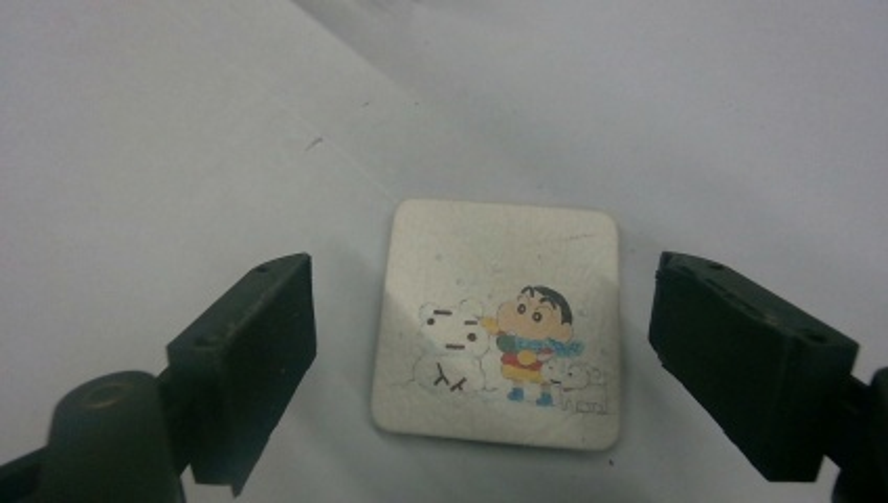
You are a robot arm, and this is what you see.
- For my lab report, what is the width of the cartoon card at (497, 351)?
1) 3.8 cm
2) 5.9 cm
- 2
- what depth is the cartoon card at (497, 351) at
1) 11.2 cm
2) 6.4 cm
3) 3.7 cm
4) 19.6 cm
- 1
